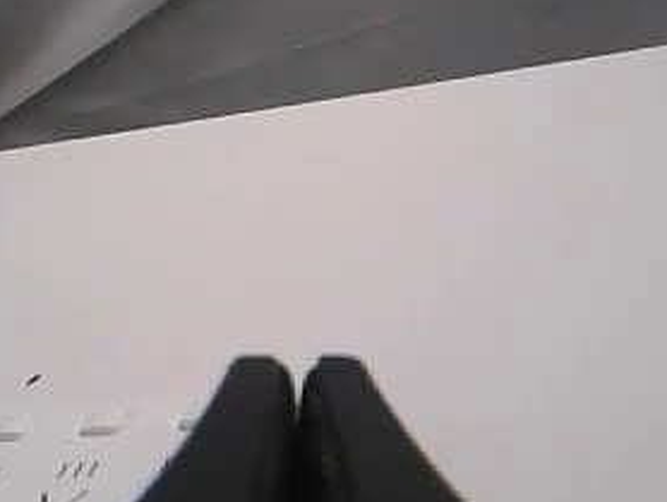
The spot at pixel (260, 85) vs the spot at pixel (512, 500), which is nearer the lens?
The spot at pixel (512, 500).
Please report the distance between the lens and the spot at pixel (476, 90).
Around 70 cm.
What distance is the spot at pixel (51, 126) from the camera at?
Around 143 cm.
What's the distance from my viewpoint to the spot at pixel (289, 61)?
Around 133 cm.
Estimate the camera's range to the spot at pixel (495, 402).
Around 45 cm.
